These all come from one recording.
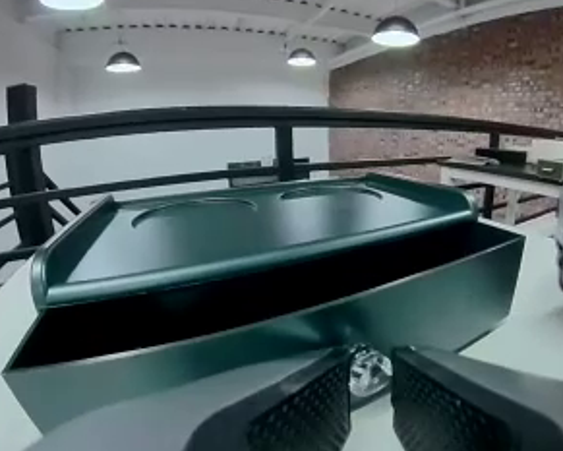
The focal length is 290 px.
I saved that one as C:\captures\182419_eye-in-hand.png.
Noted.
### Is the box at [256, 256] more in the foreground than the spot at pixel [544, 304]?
yes

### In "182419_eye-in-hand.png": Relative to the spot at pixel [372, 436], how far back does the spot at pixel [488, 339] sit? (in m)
0.041 m

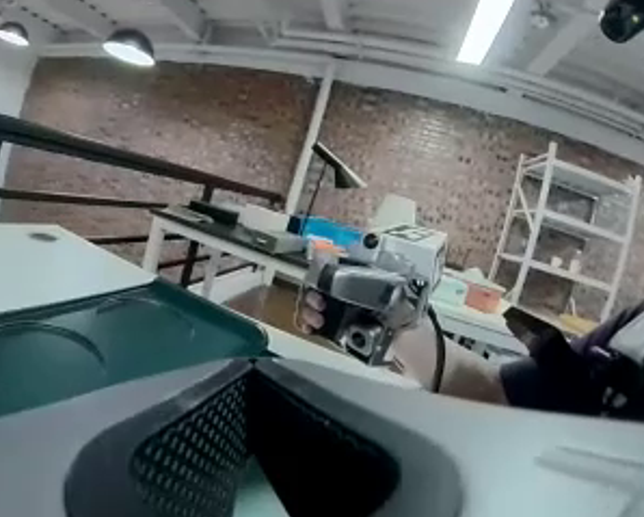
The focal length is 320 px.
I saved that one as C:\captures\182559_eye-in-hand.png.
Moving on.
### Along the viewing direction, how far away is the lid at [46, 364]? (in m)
0.218 m

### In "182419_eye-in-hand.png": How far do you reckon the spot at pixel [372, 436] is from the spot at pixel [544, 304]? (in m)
0.188 m

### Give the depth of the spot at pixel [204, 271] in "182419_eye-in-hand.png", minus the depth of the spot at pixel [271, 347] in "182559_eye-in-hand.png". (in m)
-0.314 m

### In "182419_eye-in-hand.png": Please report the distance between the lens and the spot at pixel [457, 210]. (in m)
0.174 m

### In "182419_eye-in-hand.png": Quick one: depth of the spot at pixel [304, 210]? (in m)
0.197 m

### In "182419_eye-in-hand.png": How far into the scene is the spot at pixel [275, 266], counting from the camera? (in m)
0.130 m

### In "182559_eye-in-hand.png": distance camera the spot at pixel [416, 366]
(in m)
0.338 m

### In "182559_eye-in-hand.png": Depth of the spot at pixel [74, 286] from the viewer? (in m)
0.389 m

